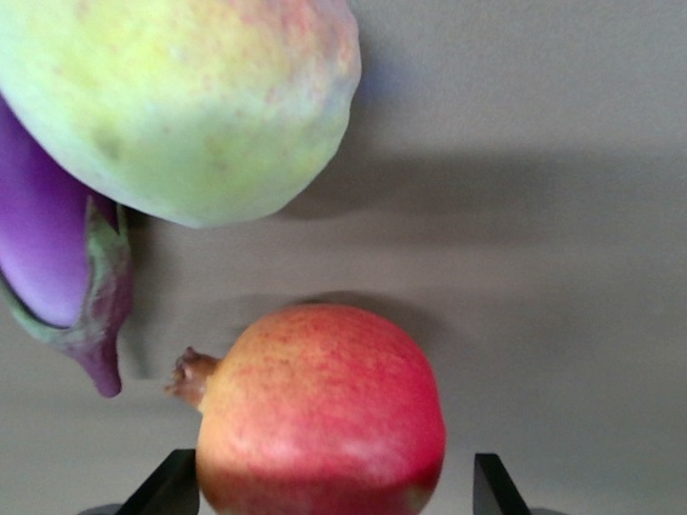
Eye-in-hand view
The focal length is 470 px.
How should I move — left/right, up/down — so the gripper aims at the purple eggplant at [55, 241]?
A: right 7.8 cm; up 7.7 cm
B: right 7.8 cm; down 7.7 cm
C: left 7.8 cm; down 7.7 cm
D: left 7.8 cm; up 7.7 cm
D

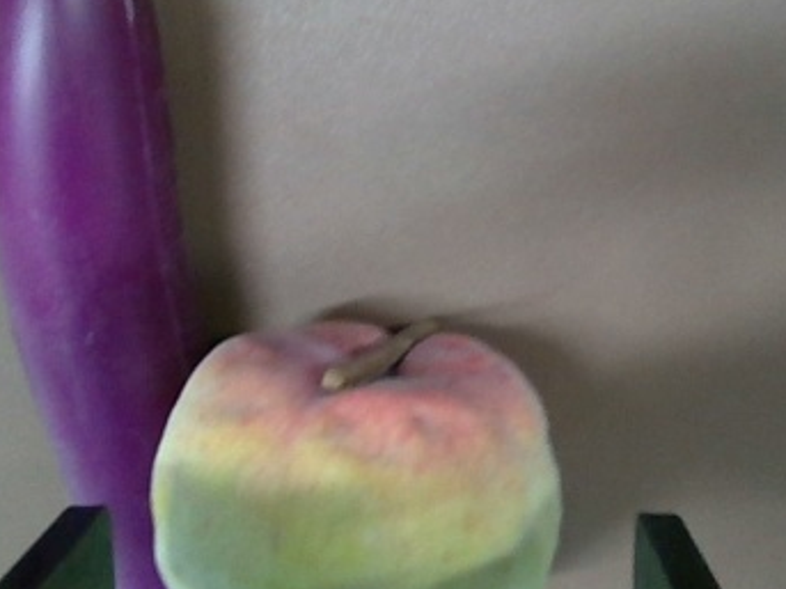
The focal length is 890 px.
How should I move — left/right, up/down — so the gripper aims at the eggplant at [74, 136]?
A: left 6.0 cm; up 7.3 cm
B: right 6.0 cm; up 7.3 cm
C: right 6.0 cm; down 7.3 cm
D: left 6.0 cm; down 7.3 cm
A

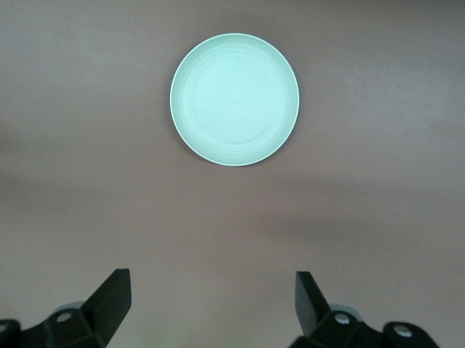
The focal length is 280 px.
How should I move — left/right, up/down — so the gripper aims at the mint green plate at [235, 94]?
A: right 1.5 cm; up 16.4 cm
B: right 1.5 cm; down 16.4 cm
A

